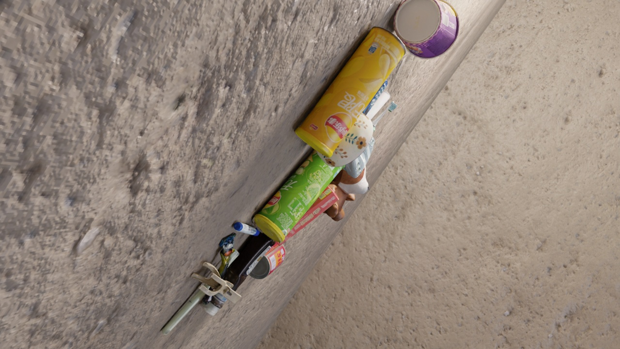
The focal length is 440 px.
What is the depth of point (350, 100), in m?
0.681
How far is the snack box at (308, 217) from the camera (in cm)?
90.8
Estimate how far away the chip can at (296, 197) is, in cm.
86.6
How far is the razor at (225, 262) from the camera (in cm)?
78.1
